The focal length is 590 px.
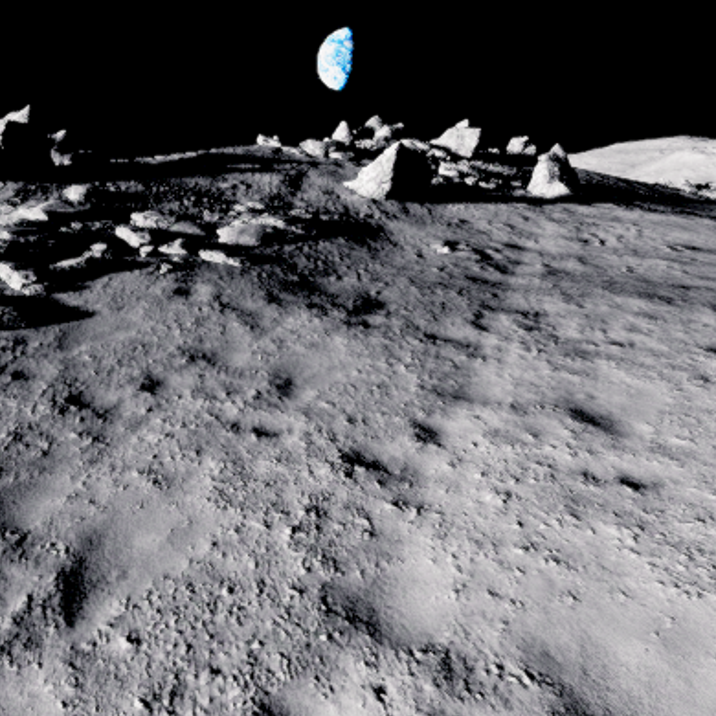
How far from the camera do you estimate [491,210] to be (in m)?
22.7

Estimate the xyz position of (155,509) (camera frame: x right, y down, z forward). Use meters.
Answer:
(-2.10, 1.56, 5.85)

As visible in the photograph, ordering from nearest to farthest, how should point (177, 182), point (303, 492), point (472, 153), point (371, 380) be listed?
1. point (303, 492)
2. point (371, 380)
3. point (177, 182)
4. point (472, 153)

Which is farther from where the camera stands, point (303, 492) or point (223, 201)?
point (223, 201)

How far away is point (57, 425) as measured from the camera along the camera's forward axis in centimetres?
736

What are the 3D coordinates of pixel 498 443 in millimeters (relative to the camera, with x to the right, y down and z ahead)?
(1591, 989, 6865)

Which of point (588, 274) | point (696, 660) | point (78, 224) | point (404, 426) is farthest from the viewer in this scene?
point (78, 224)

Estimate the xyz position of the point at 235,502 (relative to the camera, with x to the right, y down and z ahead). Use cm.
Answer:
(-128, 149, 595)

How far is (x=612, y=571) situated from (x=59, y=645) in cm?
438

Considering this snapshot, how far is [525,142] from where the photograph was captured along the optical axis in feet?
171

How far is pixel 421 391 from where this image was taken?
8301mm

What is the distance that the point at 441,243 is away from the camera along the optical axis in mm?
17264

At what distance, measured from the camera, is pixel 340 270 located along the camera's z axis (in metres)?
14.4

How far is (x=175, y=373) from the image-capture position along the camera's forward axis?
8.87m

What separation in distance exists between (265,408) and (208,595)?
3.35 metres

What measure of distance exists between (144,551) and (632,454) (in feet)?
16.6

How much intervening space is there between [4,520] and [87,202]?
14.3m

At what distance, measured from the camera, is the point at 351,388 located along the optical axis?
8.40 metres

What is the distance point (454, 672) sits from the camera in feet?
13.1

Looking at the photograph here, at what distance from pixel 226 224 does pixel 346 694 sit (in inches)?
592

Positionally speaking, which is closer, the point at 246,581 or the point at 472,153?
the point at 246,581

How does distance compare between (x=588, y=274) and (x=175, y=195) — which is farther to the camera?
(x=175, y=195)

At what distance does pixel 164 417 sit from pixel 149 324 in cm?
350
